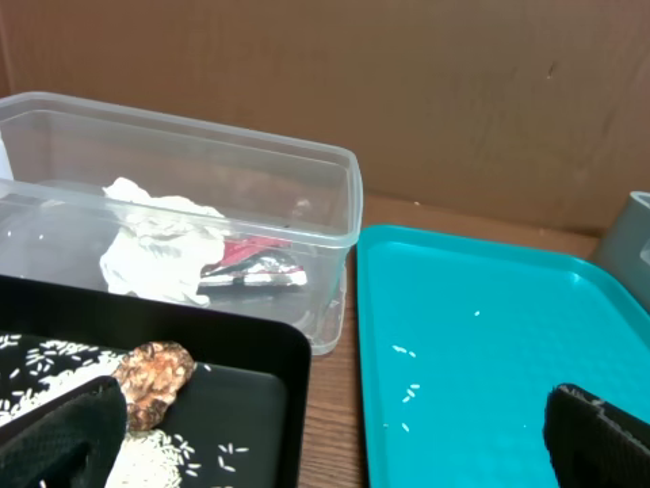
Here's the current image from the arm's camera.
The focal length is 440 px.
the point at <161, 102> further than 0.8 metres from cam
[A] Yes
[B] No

[B] No

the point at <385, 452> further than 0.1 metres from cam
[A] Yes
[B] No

[A] Yes

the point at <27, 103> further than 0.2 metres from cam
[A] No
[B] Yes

[B] Yes

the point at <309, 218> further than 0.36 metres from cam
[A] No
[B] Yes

[B] Yes

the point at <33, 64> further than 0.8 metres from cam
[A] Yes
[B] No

[B] No

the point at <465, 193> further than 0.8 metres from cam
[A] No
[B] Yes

[A] No

